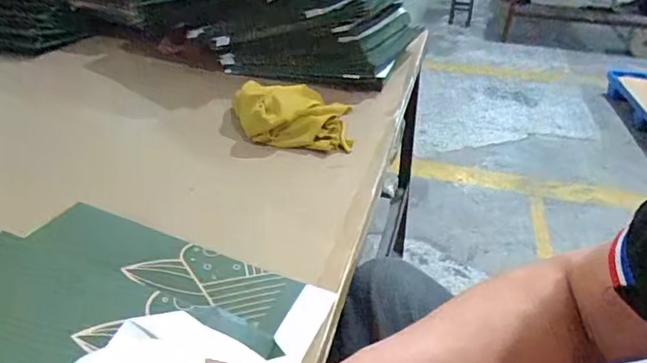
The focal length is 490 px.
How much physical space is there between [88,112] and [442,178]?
63.71 inches

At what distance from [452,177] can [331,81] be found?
1.395 m

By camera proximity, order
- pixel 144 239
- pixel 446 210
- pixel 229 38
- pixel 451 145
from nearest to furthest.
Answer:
1. pixel 144 239
2. pixel 229 38
3. pixel 446 210
4. pixel 451 145

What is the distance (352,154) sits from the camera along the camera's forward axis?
0.757 metres

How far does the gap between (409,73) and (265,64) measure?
1.025ft

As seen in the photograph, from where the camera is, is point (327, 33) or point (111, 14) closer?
point (327, 33)

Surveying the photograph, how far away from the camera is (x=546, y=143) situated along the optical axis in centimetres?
256.9

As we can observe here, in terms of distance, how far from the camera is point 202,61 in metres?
1.123

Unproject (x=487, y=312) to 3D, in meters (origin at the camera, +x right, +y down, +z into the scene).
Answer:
(0.108, 0.086, 0.324)

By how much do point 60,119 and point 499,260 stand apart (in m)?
1.413

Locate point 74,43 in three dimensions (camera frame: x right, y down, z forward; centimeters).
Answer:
(-56.7, -31.3, 112.2)

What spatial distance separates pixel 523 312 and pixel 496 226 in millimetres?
1657

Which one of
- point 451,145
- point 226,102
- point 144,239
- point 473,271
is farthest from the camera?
point 451,145

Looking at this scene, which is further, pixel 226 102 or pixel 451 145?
pixel 451 145

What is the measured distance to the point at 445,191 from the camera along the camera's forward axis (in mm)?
2103

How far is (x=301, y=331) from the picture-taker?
0.440 meters

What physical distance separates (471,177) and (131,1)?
1633 millimetres

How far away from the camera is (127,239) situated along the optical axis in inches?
20.53

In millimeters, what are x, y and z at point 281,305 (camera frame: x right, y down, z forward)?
(-40, 118, 467)

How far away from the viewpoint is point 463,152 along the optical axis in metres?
2.425

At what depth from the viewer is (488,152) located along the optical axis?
2.431 m

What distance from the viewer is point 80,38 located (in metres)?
1.112

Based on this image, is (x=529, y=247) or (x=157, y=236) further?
(x=529, y=247)
